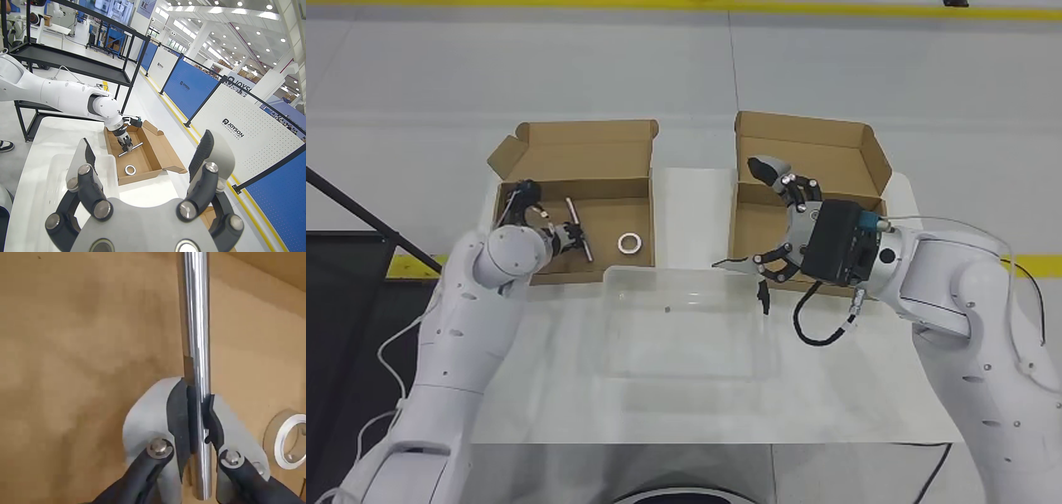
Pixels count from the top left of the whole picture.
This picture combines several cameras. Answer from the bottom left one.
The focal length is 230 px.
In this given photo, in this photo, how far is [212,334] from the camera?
165 millimetres

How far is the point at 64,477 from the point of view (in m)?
0.14

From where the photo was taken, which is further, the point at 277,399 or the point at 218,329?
the point at 277,399

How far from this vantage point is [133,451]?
98 millimetres

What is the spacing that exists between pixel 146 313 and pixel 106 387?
52mm

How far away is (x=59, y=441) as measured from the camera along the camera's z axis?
0.14 m

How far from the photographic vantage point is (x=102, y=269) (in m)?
0.14

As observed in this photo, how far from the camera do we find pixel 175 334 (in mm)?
156

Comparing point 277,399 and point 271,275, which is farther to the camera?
point 277,399

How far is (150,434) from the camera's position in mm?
100

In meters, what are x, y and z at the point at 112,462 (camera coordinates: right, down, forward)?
(-0.026, 0.054, 0.148)

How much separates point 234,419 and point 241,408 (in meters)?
0.08

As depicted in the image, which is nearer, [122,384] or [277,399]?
[122,384]

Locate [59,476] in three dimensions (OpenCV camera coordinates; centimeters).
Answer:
(-5.5, 5.7, 13.7)

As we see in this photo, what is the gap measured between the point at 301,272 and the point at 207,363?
0.12 metres

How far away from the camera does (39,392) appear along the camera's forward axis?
0.433 feet

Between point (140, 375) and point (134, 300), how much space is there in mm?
46
